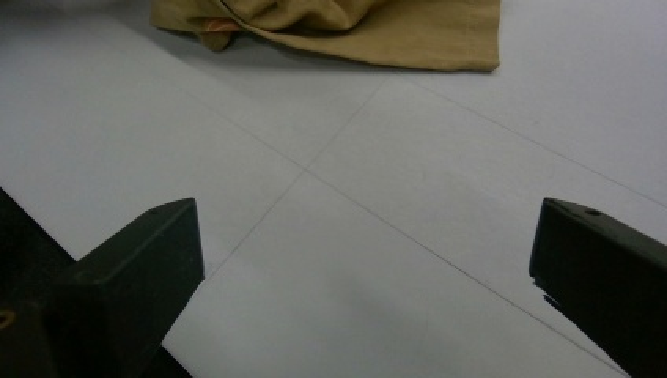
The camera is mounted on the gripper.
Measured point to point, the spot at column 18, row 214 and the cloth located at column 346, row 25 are 0.221 metres apart.
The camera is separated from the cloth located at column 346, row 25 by 0.228 metres.
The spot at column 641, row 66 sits 0.228 metres from the camera.
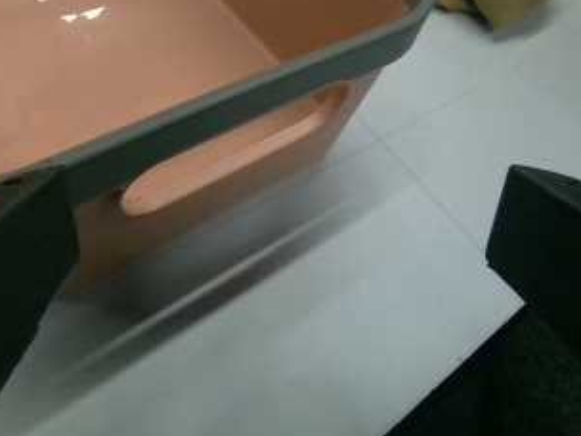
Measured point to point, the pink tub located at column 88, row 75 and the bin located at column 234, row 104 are 0.142 metres apart.
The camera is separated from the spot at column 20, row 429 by 0.134 metres.
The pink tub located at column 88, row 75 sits 0.208 metres from the camera.
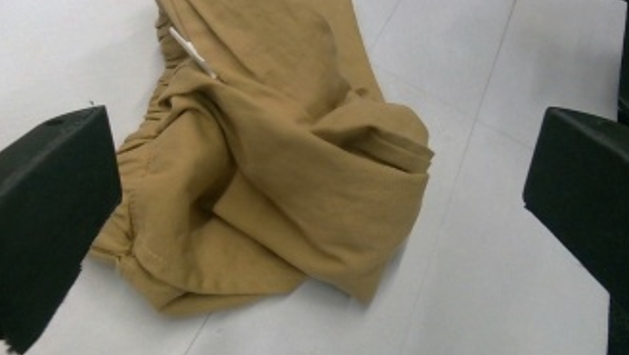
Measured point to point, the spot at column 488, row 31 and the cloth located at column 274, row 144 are 0.275 metres apart.
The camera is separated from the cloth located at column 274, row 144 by 0.174 metres.
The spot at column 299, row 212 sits 0.189 metres from the camera.
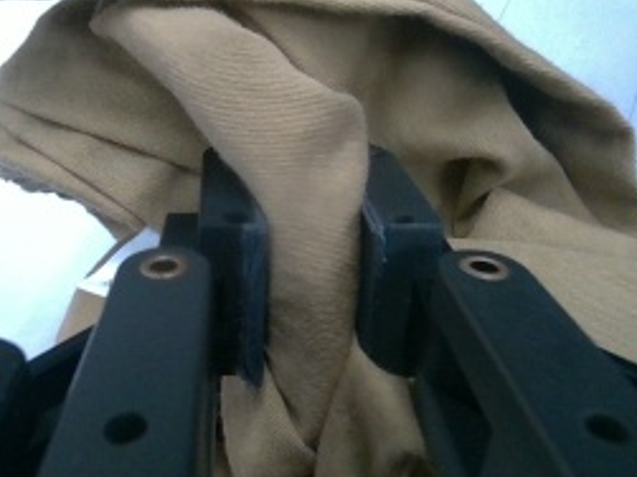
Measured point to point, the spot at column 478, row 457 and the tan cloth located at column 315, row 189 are 0.046 metres apart.
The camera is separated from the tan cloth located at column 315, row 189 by 0.091 metres.
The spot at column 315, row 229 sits 0.091 metres from the camera.
